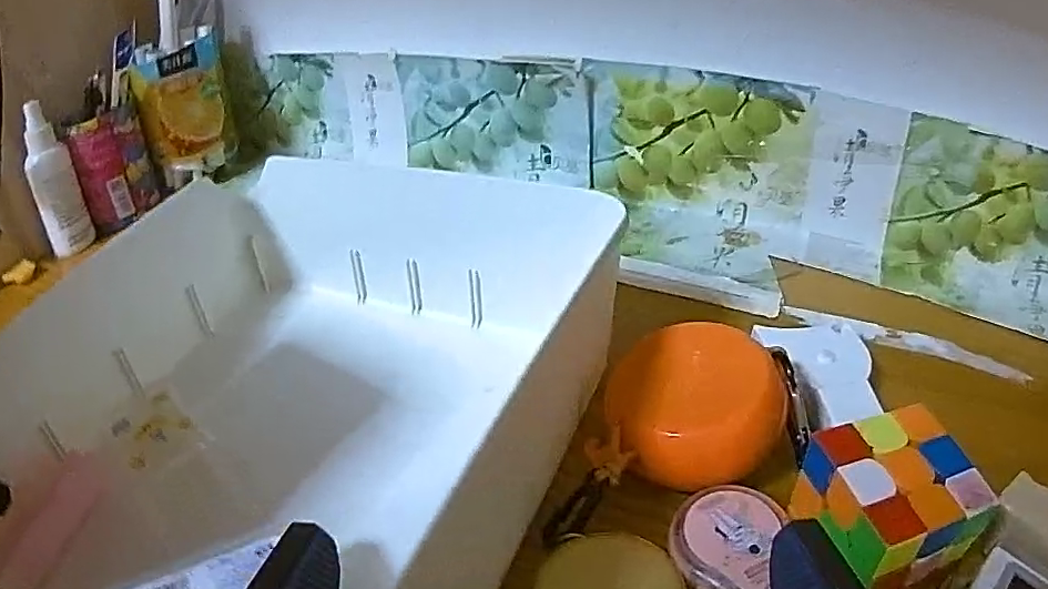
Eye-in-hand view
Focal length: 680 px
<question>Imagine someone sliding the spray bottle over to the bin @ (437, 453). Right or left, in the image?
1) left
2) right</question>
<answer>2)</answer>
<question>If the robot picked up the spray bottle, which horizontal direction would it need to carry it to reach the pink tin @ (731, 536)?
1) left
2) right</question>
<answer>2)</answer>
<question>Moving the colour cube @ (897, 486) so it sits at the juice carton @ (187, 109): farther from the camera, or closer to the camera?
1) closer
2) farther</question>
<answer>2)</answer>
